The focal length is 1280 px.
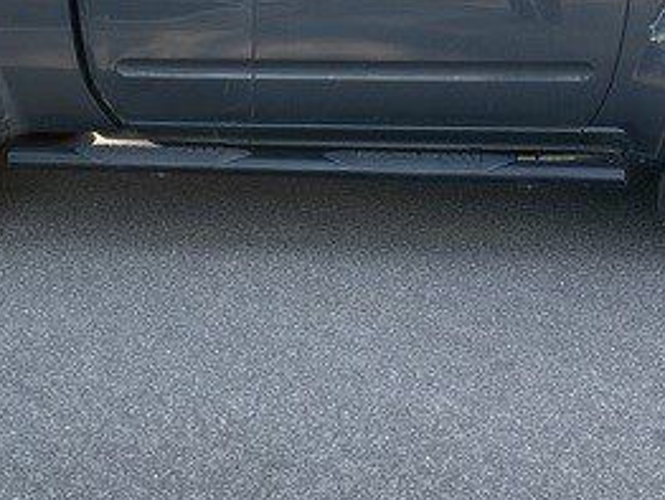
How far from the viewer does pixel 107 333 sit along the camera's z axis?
423 cm

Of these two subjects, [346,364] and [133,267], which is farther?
[133,267]

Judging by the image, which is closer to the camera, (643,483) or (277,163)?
(643,483)

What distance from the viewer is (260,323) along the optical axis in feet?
14.0

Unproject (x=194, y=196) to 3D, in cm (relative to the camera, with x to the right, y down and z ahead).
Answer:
(-61, -24, 560)

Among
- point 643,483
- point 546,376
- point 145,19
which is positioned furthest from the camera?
point 145,19

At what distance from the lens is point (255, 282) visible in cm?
462

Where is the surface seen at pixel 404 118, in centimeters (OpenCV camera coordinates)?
(26, -48, 460)

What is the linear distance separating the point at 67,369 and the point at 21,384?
0.16 m

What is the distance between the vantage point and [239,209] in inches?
213

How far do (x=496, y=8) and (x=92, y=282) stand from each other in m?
1.75

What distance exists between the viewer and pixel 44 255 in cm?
496

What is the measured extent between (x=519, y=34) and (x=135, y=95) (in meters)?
1.43

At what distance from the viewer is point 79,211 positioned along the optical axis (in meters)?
5.46

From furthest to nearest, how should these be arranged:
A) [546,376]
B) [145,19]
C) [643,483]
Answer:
[145,19], [546,376], [643,483]

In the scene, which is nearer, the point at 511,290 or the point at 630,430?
the point at 630,430

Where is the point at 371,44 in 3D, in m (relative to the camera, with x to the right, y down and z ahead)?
(0.14, -0.73, 4.48)

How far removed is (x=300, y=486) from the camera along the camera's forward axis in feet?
10.7

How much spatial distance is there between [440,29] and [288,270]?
105 centimetres

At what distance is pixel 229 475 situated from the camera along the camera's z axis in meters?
3.32

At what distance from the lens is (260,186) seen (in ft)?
18.7

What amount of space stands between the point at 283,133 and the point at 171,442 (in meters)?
1.59

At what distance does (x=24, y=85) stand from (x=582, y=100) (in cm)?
205
